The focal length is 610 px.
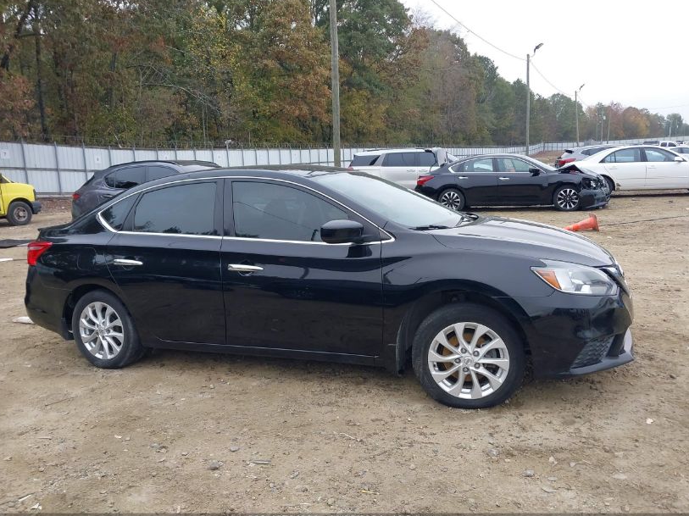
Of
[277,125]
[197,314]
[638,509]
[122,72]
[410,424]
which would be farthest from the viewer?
[277,125]

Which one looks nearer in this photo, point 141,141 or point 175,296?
point 175,296

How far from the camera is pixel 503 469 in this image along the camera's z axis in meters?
3.34

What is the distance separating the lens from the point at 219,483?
3.31 metres

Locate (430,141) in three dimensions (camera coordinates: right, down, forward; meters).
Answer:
(10.77, -14.57, 76.10)

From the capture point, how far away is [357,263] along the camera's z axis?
4246mm

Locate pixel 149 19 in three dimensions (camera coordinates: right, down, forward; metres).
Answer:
(-10.29, -12.62, 32.25)

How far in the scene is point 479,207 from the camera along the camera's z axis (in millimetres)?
16285

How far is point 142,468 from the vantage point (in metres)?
3.51

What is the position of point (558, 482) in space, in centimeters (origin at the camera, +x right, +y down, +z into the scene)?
(112, 118, 319)

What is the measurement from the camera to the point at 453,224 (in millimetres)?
4798

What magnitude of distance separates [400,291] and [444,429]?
0.93m

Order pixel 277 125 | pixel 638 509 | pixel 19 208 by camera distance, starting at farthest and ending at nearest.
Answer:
pixel 277 125 > pixel 19 208 > pixel 638 509

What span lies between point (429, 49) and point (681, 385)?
7959 centimetres

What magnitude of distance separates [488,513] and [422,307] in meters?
1.53

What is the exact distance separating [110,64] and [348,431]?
36.7 m

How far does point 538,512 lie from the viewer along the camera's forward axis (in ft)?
9.66

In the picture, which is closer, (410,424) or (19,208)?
(410,424)

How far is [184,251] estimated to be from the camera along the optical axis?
474 cm

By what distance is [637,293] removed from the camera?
22.6ft

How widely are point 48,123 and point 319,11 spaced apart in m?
29.3

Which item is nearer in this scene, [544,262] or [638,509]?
[638,509]

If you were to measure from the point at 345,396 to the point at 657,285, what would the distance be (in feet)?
15.4
